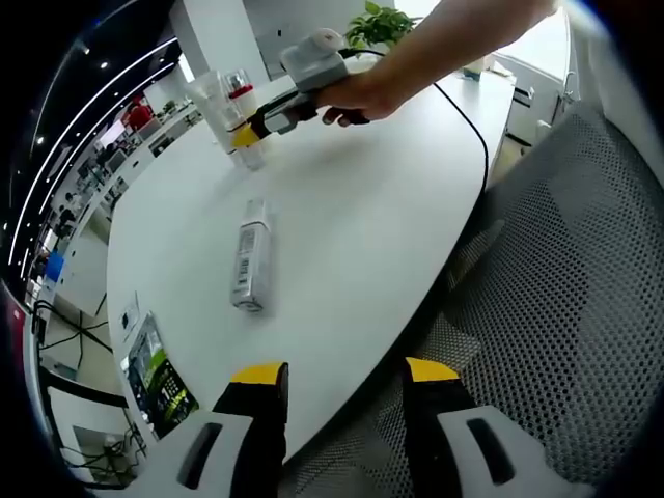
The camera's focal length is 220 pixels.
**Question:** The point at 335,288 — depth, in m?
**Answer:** 0.180 m

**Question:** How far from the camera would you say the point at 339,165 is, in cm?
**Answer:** 26.7 cm

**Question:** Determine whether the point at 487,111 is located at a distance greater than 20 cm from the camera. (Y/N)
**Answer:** Y

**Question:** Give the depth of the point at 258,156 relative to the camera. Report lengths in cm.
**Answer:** 31.5 cm

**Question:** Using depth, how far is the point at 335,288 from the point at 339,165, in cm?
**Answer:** 17.2 cm

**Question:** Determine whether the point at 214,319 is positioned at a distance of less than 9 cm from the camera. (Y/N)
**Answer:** N

